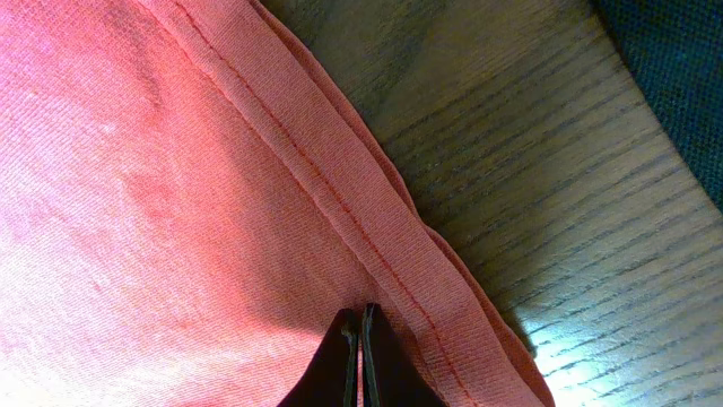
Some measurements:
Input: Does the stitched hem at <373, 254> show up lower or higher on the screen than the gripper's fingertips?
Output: Higher
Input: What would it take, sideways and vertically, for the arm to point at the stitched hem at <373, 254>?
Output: Right: 0.4 cm / up: 2.4 cm
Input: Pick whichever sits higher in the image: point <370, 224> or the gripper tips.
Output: Point <370, 224>
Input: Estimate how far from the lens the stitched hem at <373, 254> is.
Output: 8.6 cm
